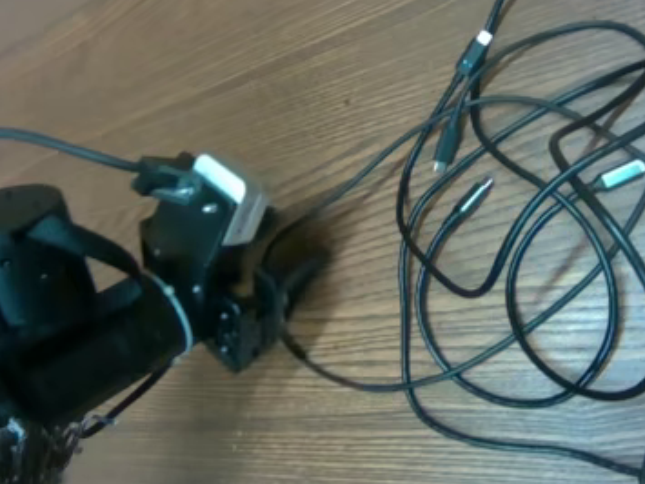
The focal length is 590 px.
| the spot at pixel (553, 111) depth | 35.9 centimetres |
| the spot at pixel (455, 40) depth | 40.6 centimetres |
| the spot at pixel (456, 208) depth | 37.6 centimetres |
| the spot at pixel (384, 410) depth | 39.0 centimetres |
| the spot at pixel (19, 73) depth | 72.4 centimetres |
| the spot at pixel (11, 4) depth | 66.8 centimetres |
